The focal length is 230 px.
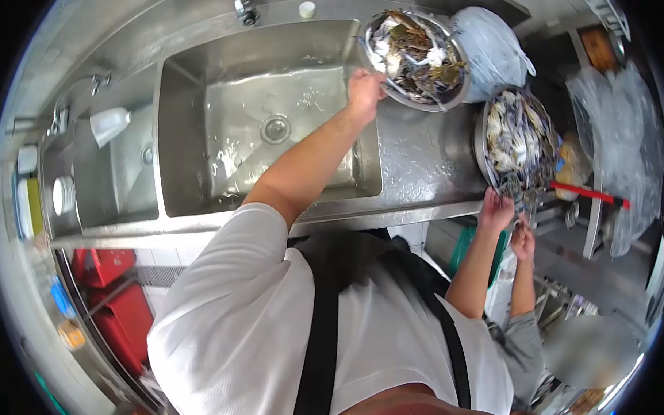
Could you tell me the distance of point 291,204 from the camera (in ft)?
1.089

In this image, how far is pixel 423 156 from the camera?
54.0 cm

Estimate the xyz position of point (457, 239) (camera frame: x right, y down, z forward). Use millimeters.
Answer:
(674, 176, 1063)

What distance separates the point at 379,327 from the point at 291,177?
0.236 metres

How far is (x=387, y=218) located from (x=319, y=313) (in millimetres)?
385

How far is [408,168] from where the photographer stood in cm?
54.1

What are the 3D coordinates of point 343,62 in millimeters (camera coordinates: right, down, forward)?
(38, -524, 690)

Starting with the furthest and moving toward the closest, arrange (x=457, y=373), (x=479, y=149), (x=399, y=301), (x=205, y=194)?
(x=205, y=194) > (x=479, y=149) > (x=399, y=301) > (x=457, y=373)

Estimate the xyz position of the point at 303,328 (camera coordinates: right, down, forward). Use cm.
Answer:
(-2.2, 9.5, 15.8)

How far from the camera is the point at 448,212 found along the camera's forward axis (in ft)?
1.824

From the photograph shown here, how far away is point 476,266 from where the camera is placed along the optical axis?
1.303 ft

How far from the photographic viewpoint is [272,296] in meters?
0.173

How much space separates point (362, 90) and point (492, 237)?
426 millimetres

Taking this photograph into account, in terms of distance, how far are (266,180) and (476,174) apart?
59.1 cm

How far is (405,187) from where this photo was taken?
1.797 feet

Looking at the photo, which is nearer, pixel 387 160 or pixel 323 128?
pixel 323 128

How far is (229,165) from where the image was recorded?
80.5 cm

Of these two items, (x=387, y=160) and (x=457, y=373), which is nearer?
(x=457, y=373)

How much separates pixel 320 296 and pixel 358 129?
0.992ft

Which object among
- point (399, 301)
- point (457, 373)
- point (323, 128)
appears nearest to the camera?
point (457, 373)

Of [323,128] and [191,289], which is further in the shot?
[323,128]

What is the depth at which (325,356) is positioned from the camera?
0.144 meters

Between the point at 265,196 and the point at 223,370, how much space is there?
0.802 ft
